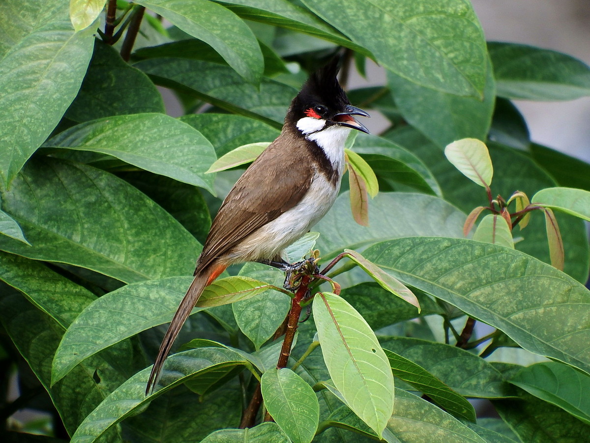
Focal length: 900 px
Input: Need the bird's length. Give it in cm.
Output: 21.1 centimeters
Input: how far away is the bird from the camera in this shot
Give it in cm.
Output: 52.3 centimeters
